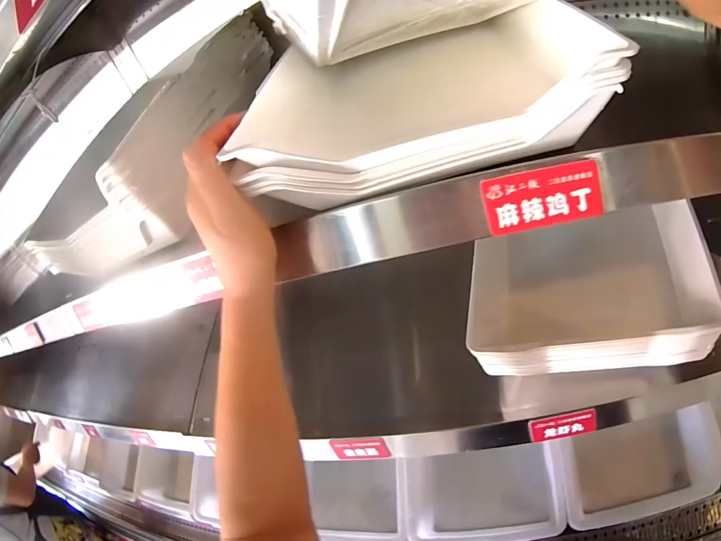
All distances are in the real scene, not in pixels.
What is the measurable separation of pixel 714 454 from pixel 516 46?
712 mm

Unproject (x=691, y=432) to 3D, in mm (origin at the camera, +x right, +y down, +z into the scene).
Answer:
(576, 302, 495)

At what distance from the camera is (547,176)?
231 mm

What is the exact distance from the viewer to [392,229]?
4355 millimetres

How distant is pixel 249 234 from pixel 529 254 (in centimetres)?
34.4

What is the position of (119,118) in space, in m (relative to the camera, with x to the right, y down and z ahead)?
(-0.424, -0.247, 0.557)

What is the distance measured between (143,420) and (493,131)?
1.669 m

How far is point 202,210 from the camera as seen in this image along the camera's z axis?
0.816ft

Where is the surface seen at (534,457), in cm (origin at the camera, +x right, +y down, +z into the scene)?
(34.5, 39.5, 71.4)

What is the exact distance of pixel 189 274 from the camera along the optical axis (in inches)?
14.00

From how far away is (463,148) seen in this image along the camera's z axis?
243 millimetres

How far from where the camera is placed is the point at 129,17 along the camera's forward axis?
54.8 centimetres

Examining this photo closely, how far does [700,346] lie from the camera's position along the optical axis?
0.943 feet

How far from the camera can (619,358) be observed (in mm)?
369

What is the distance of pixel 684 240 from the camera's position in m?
0.335

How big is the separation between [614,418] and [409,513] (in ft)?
1.374
